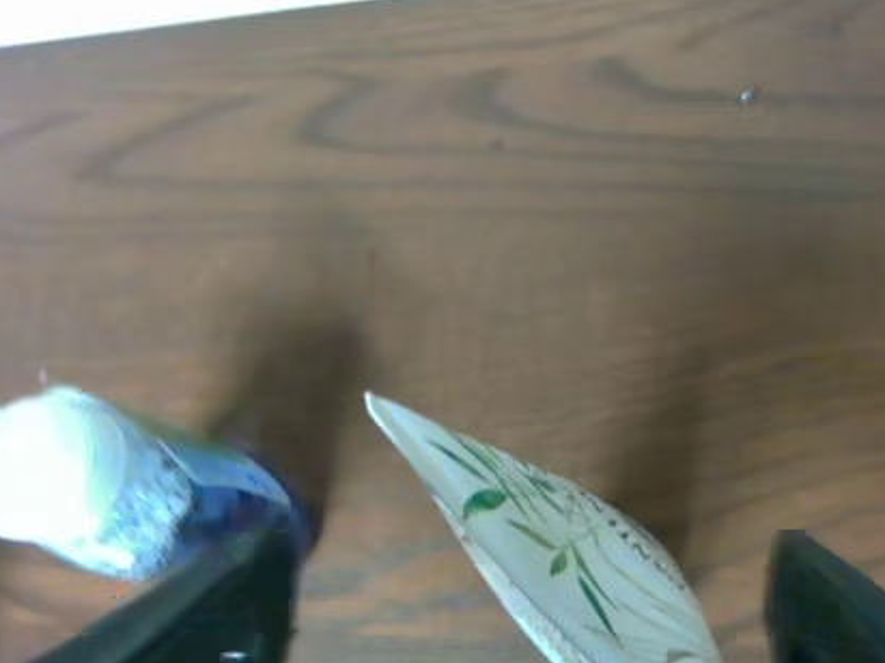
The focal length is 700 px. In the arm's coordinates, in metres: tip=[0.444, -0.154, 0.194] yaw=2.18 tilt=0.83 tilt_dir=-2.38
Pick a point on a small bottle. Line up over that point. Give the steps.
Small bottle: pixel (78, 478)
Spot straight below the gripper: (607, 605)
Gap right in the image ≈ -0.145 m
Gap up in the image ≈ 0.032 m
Image right, in the arm's axes = (cos(yaw), sin(yaw)) = (cos(2.18), sin(2.18)) = (-0.572, 0.820)
Image up, in the arm's axes = (-sin(yaw), cos(yaw)) = (-0.820, -0.572)
Move = gap right * image right + gap up * image up = -0.145 * (-0.572, 0.820) + 0.032 * (-0.820, -0.572) = (0.057, -0.137) m
Target = tip + move = (0.444, -0.154) + (0.057, -0.137) = (0.501, -0.291) m
Distance to move = sqrt(0.057^2 + (-0.137)^2) = 0.148 m
Lined up before the move (within 0.02 m)? 0.148 >= 0.02, so no
